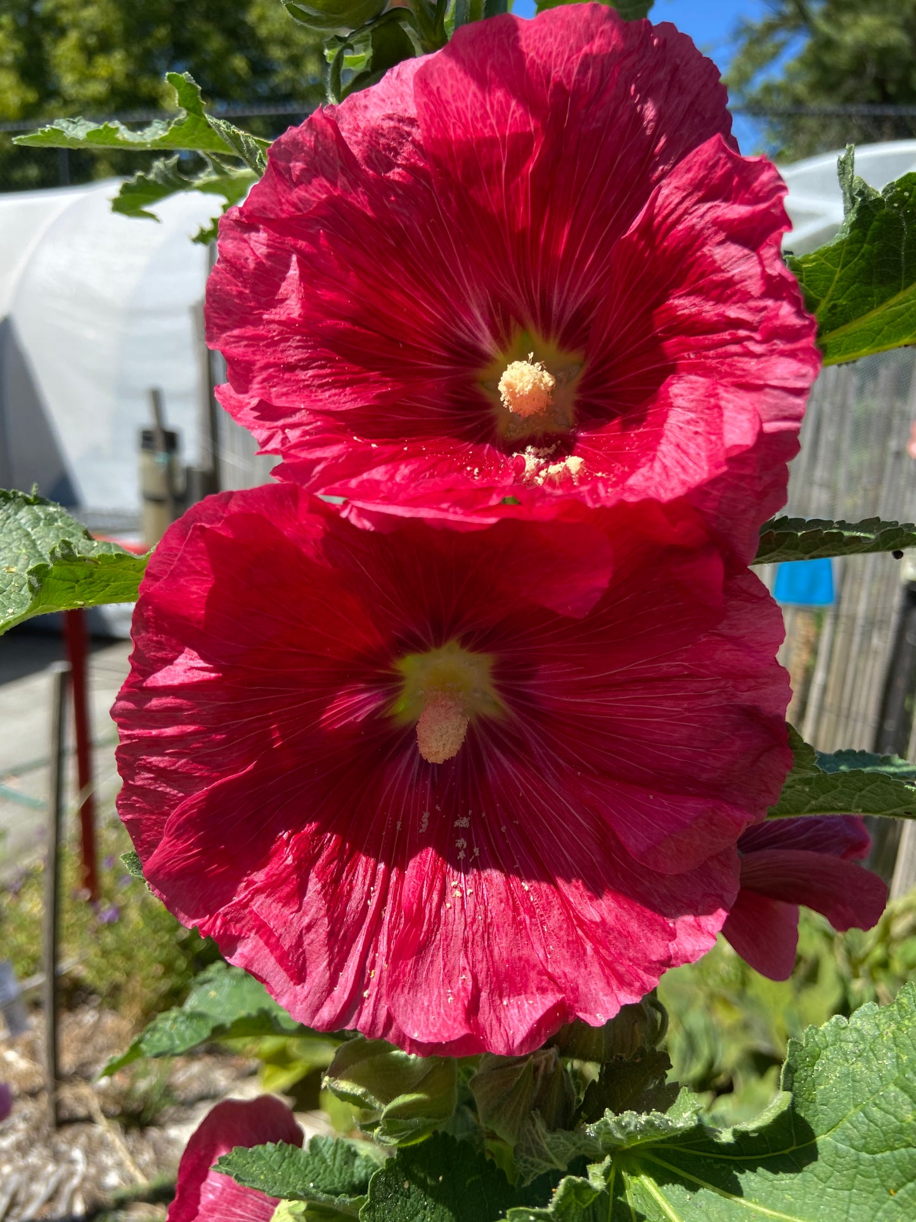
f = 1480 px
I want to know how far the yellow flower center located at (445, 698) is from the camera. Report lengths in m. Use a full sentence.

In this image, the depth of the yellow flower center located at (445, 698) is roughly 0.247 m.

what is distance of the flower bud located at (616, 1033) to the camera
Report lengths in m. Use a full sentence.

In camera coordinates, the flower bud located at (616, 1033) has a depth of 0.262 m.

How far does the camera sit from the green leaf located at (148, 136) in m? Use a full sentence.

The depth of the green leaf located at (148, 136) is 0.301 m.

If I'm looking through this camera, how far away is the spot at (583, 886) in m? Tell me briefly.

The scene depth at the spot at (583, 886) is 0.232 m.

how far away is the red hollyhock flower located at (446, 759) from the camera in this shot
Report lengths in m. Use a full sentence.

In this image, the depth of the red hollyhock flower located at (446, 759) is roughly 0.246 m.

